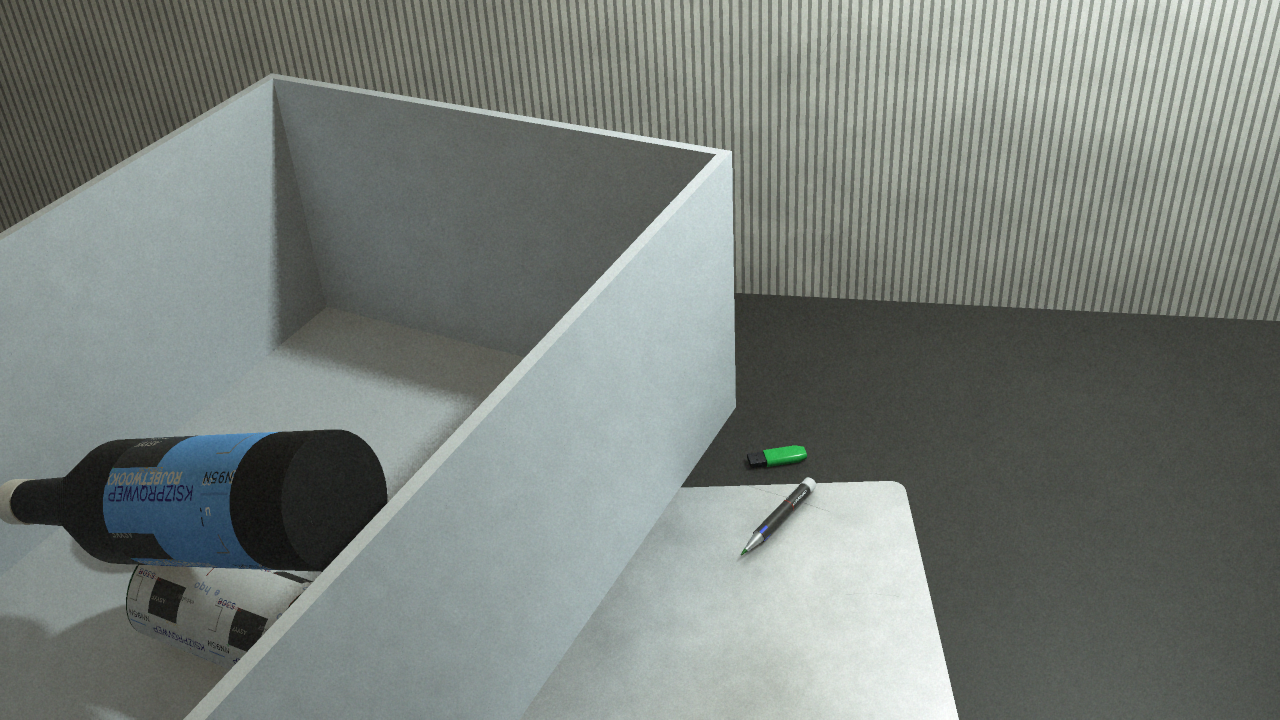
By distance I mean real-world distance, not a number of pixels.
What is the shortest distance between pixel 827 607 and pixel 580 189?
1.141 ft

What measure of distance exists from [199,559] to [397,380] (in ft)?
1.158

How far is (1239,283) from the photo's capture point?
3.742ft

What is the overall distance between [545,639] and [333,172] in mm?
465

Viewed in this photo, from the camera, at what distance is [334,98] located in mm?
1008

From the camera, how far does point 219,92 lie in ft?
3.989

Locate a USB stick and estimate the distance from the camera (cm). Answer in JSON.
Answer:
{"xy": [777, 456], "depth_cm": 94.4}

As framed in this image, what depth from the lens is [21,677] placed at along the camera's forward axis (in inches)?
32.14

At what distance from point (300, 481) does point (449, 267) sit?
407mm

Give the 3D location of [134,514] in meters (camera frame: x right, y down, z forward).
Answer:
(-0.284, 0.087, 0.726)

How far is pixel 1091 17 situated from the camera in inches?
40.52

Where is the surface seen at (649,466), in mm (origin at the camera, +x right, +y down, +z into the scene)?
(6, 72, 870)

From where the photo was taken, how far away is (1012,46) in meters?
1.054

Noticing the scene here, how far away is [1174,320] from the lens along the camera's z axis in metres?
1.069

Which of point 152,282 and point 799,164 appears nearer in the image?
point 152,282

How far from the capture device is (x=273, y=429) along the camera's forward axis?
1.011 meters

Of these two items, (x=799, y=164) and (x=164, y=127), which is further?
(x=164, y=127)

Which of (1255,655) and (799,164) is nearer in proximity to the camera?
(1255,655)
